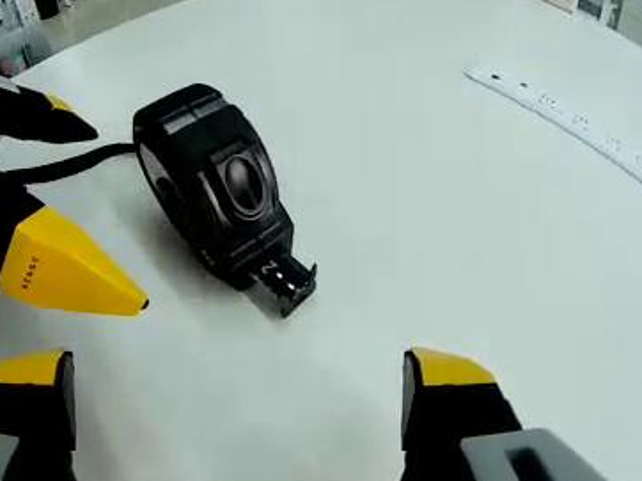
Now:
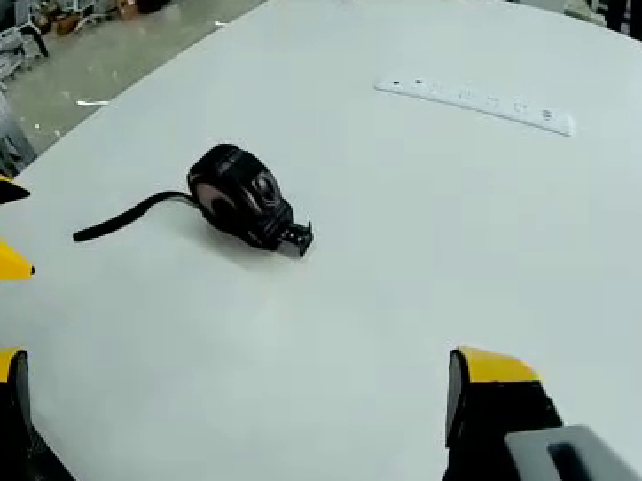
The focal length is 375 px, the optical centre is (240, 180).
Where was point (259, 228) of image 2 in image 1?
[221, 250]
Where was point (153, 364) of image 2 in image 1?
hidden
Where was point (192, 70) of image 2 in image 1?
[237, 4]
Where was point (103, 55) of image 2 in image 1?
out of view
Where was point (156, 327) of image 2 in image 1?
[32, 346]
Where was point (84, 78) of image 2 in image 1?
[149, 10]
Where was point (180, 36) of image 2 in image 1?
out of view
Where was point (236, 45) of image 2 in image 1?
out of view
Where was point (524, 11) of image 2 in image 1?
[636, 51]
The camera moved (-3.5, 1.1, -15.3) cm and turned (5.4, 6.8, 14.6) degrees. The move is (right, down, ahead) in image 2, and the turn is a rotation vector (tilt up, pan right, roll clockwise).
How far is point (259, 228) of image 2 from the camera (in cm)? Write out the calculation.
In image 1: (221, 250)
Lens distortion: small
Without the rotation = (221, 250) rotated by (-5.4, -6.8, -14.6) degrees = (199, 296)
Parallax in y = 296 - 228 = 68 px
Pixels from centre = 296 - 180 = 116 px
Depth = (focal length * move down - pixels from centre * move ahead) / parallax = (375 * 1.1 - 116 * (-15.3)) / 68 = (412.5 - (-1774.8)) / 68 = 2187.3 / 68 = 32.2 cm
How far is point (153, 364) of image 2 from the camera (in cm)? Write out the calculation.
In image 1: hidden, so can't triangulate
Estimated depth: about 27.6 cm
